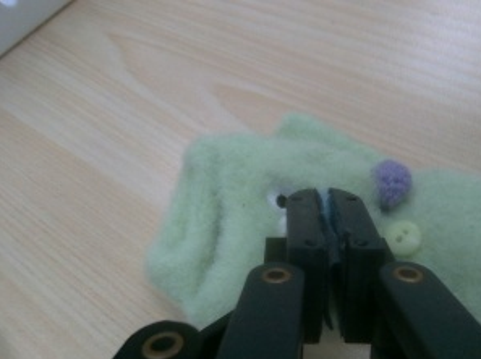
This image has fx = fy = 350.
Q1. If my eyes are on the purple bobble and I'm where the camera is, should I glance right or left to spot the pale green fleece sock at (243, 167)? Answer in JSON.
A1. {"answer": "left"}

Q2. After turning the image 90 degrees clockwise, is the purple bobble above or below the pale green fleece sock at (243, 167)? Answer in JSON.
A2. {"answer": "below"}

